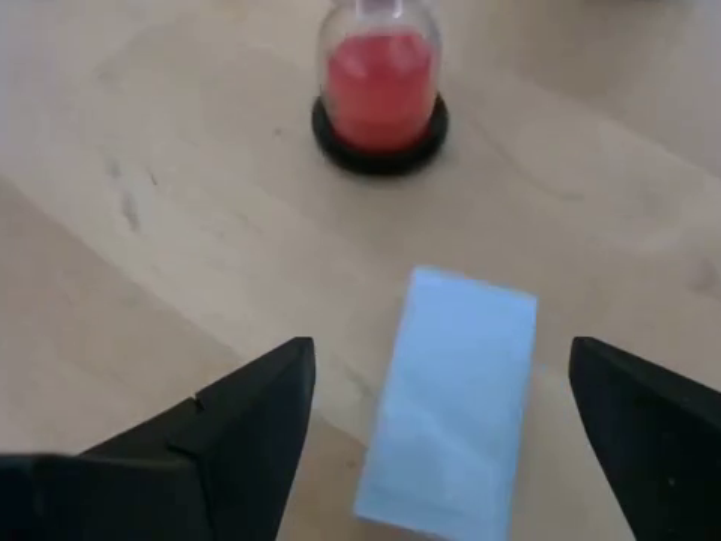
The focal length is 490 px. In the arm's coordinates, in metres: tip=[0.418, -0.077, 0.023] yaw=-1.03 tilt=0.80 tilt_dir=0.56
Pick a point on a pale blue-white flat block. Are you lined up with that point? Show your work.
Pale blue-white flat block: at (454, 398)
Going straight down, the gripper lands at: (436, 371)
Gap right in the image ≈ 0.004 m
Gap up in the image ≈ -0.007 m
Image right, in the arm's axes = (cos(yaw), sin(yaw)) = (cos(-1.03), sin(-1.03)) = (0.515, -0.857)
Image up, in the arm's axes = (-sin(yaw), cos(yaw)) = (0.857, 0.515)
Move = gap right × image right + gap up × image up = 0.004 × (0.515, -0.857) + (-0.007) × (0.857, 0.515) = (-0.004, -0.007) m
Target = tip + move = (0.418, -0.077) + (-0.004, -0.007) = (0.414, -0.084) m
Length of the move = √((-0.004)² + (-0.007)²) = 0.008 m
Lined up (within 0.02 m)? 0.008 < 0.02, so yes
